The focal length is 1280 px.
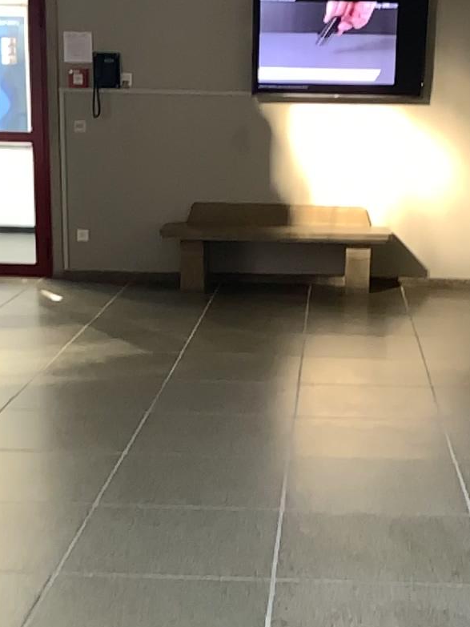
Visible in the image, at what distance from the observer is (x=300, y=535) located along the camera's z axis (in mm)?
4293

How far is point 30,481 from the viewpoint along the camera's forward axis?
4809 millimetres

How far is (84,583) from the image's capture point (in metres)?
3.86

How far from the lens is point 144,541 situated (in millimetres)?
4219

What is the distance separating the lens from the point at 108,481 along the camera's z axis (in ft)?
15.8
